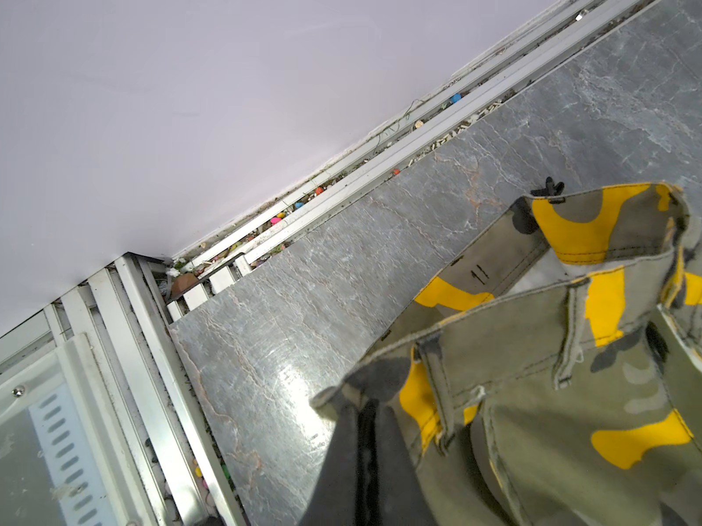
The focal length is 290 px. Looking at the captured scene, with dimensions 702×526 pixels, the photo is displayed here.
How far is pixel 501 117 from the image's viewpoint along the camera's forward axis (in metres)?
0.260

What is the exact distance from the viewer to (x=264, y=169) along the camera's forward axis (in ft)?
0.927

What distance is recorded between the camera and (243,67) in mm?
188

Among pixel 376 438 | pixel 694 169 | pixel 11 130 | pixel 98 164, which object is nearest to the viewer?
pixel 376 438

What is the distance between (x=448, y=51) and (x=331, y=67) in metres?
0.128

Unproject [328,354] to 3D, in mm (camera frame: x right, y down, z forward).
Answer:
(-18, 72, 252)

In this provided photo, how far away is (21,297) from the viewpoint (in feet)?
0.856

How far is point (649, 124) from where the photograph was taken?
24.4 centimetres

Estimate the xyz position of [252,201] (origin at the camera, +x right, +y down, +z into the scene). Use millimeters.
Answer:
(-103, -61, 317)

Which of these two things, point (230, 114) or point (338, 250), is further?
point (338, 250)

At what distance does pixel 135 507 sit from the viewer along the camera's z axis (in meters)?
0.252

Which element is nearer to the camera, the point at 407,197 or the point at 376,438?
the point at 376,438

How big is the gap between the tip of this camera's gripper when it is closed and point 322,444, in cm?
17.4

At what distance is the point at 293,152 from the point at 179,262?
6.63 inches

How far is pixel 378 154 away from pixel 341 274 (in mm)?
135

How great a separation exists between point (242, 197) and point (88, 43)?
0.166 meters

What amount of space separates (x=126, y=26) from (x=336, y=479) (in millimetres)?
197

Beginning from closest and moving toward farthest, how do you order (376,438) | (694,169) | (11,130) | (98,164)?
(376,438) → (11,130) → (98,164) → (694,169)

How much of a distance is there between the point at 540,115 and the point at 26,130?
14.02 inches

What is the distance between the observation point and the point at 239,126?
22.6 cm

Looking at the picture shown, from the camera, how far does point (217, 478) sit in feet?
0.819

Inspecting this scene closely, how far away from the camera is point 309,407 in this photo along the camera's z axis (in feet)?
0.813

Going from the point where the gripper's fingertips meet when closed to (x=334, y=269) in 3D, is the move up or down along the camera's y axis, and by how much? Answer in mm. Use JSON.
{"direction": "up", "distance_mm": 45}

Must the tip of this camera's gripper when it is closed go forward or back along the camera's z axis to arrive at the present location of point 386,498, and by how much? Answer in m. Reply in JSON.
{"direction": "back", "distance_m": 0.034}

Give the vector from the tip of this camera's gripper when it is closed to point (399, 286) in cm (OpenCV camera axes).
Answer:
(4.0, -3.1, 15.7)

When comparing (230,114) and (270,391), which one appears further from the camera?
(270,391)

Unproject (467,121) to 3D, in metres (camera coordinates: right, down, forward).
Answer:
(0.114, -0.129, 0.283)
